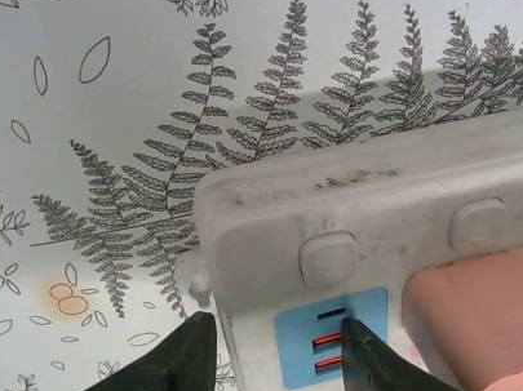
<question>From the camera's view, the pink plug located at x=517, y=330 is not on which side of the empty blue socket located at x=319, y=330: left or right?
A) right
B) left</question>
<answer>B</answer>
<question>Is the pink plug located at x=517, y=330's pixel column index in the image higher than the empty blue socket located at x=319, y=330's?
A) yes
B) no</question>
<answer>A</answer>
